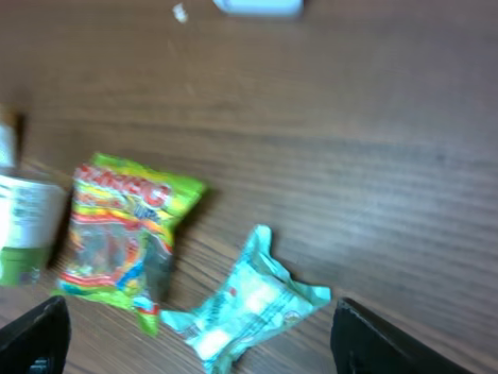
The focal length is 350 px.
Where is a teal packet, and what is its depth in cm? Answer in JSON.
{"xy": [261, 302], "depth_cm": 24.2}
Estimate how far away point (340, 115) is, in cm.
28.3
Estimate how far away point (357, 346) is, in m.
0.08
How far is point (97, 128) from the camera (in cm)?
38.8
